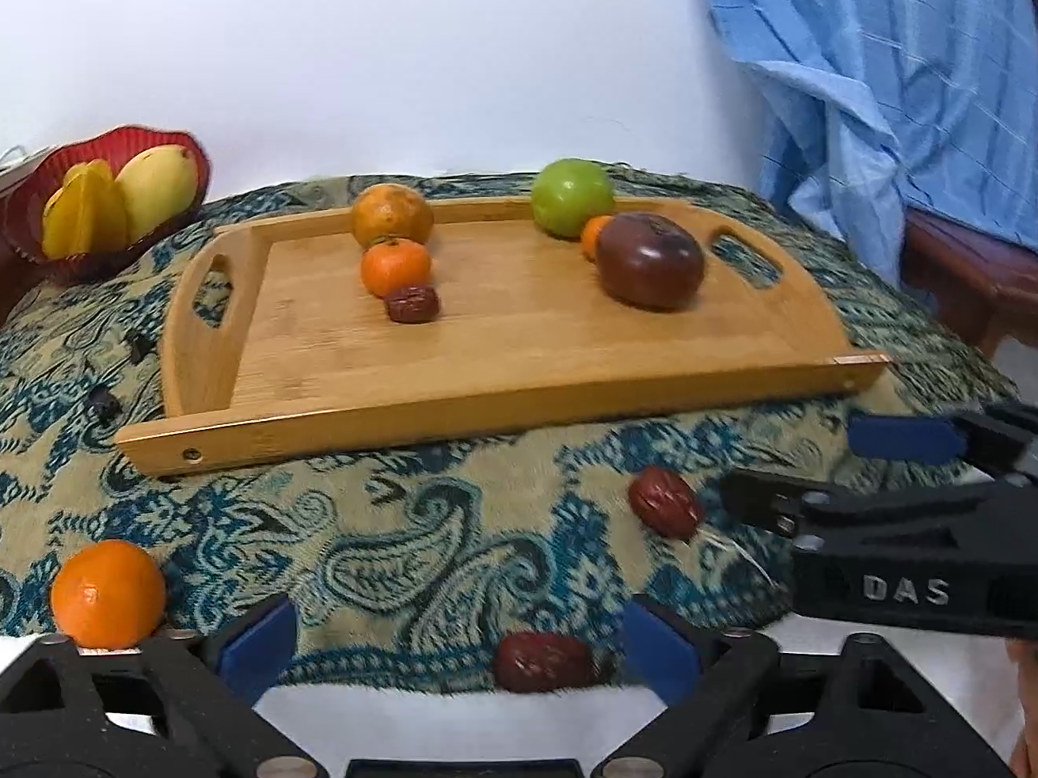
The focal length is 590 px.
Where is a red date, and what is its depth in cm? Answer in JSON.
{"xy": [412, 304], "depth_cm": 29.6}
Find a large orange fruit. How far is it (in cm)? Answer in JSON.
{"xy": [389, 214], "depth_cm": 33.8}
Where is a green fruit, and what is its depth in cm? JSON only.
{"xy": [570, 197], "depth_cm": 37.0}
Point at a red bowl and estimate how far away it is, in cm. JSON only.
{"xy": [70, 271], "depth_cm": 41.7}
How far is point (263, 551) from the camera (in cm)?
20.8
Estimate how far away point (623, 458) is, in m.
0.239
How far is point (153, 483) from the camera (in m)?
0.230
